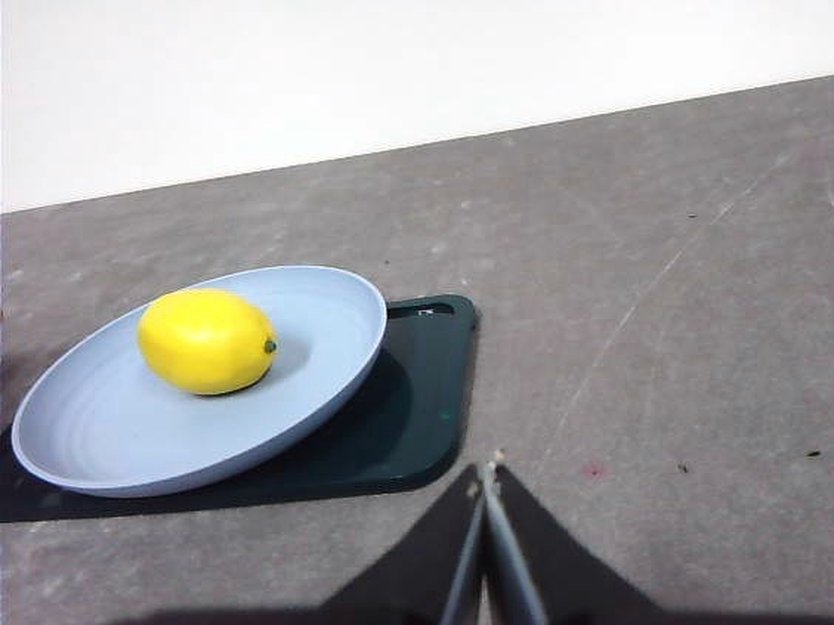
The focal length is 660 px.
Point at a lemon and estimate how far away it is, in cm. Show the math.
Location: (204, 340)
Endpoints: (138, 341), (275, 341)
Span in the image = 275 - 138 = 137 px
Physical span ~ 6.9 cm
Distance = focal length * physical span / span in the image = 660 * 6.9 / 137 = 33.2 cm
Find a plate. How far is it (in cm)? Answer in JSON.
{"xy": [104, 429], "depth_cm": 36.0}
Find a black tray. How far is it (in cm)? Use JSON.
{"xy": [392, 439], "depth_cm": 32.2}
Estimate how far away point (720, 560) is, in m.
0.243
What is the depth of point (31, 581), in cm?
29.2
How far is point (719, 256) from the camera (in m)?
0.422
